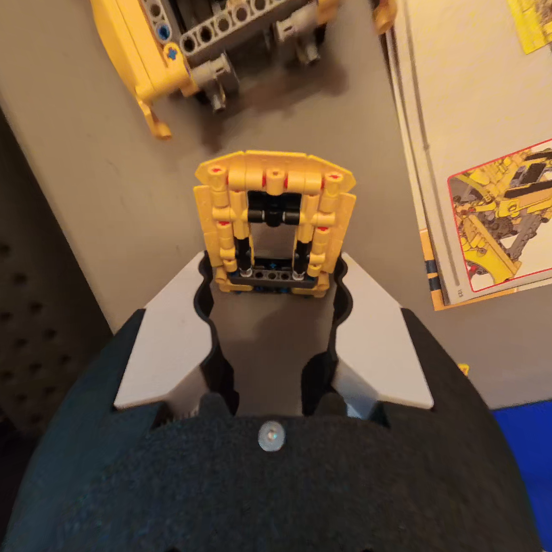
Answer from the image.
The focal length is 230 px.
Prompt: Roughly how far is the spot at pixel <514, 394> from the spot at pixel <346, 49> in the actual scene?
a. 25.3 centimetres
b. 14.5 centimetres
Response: a

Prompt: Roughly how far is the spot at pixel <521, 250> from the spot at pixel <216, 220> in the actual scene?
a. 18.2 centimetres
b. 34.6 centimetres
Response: a

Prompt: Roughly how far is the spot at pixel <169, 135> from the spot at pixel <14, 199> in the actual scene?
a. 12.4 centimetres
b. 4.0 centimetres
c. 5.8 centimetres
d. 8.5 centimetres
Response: a

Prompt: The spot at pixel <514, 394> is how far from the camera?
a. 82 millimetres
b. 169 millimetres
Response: b

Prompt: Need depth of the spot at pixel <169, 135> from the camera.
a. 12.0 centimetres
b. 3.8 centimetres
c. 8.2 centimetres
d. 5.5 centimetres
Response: a

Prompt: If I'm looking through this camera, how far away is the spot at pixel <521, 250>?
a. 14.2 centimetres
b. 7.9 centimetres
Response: a

